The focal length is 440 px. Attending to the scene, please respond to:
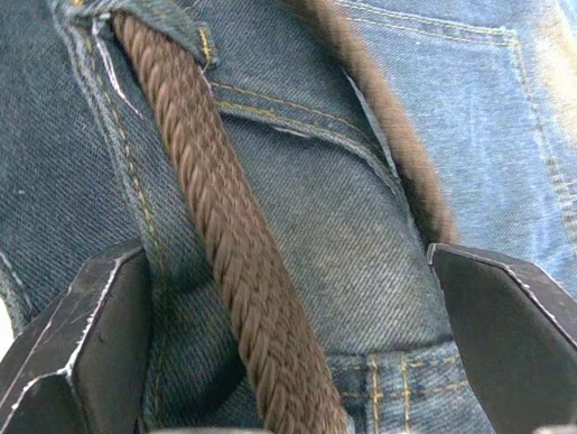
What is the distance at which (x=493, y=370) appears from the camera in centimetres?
8.2

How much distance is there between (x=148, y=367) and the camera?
0.287 ft

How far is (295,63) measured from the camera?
112 millimetres

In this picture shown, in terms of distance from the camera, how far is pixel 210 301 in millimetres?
86

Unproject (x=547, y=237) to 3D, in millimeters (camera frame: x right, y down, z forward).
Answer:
(93, 7, 160)

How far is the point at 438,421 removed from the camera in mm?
105

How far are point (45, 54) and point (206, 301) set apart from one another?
0.218ft

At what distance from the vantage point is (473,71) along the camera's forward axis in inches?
6.26

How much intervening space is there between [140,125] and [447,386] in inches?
3.60

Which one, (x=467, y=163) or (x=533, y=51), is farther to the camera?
(x=533, y=51)

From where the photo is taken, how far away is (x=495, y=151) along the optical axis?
177mm

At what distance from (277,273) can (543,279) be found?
4.6 centimetres

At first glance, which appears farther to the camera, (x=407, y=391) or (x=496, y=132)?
(x=496, y=132)

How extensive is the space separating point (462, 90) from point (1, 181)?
0.143m

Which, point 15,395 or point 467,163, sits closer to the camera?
point 15,395

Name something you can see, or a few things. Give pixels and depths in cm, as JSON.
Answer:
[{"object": "belt", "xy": [239, 259], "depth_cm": 8.0}]

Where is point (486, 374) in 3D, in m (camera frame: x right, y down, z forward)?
(0.037, 0.030, 0.084)

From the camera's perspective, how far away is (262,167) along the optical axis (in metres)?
0.105
